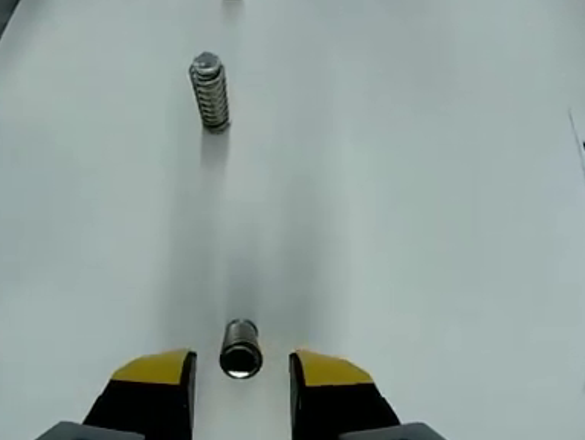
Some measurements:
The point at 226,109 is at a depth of 0.159 metres.
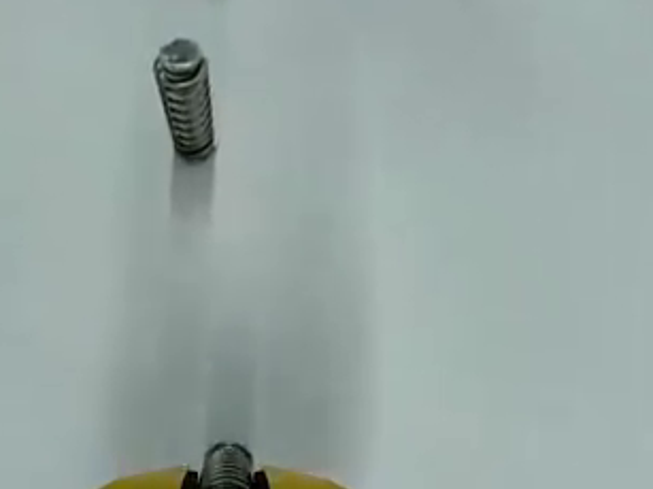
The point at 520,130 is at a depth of 0.201 metres.
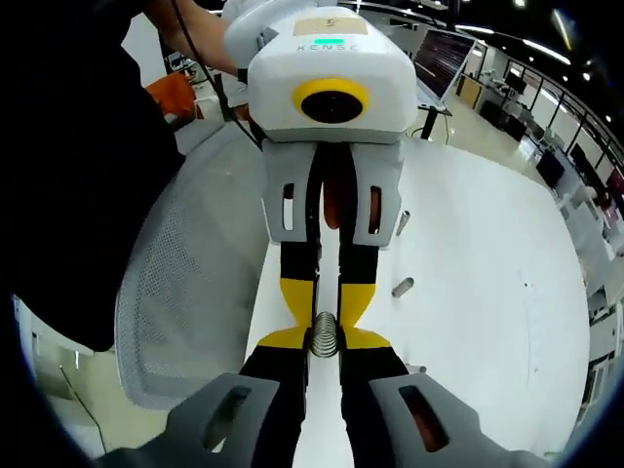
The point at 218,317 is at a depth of 0.302 metres.
